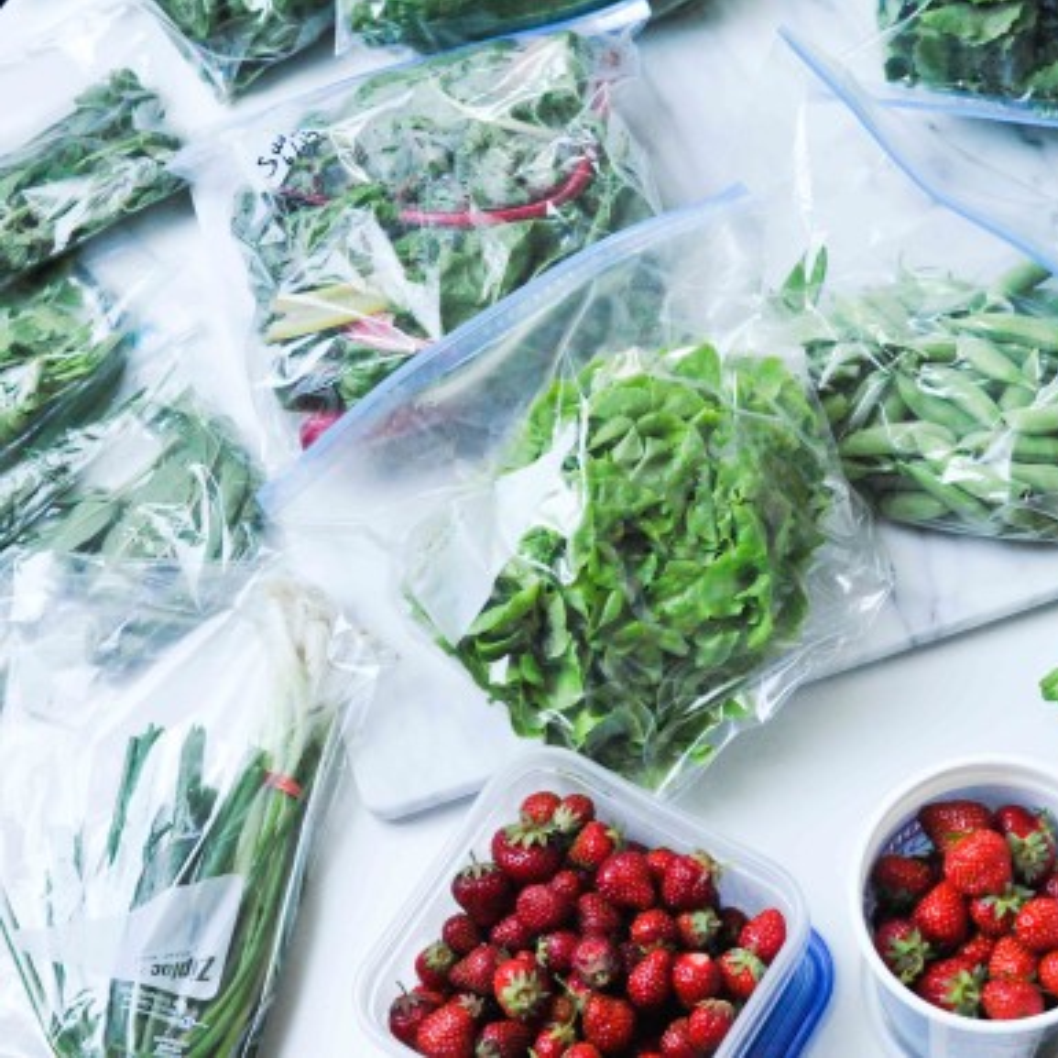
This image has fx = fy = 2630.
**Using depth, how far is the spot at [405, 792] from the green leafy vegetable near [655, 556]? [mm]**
165 mm.

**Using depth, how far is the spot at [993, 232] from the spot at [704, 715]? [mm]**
259 mm.

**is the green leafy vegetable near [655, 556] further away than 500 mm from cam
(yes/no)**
Yes.

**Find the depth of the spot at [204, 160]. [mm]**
1305 mm.

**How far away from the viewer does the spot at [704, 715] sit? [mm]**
1147 mm.

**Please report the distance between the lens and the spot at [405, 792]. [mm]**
1167 mm.

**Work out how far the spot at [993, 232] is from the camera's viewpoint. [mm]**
1201 mm.

